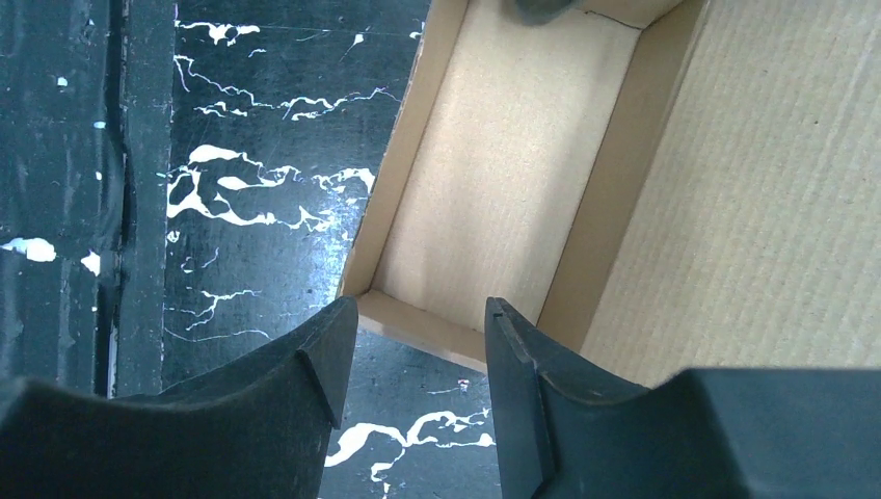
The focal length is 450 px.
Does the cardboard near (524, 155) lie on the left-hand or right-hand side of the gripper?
Right

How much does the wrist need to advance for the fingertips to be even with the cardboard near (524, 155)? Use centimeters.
About 10.4 cm

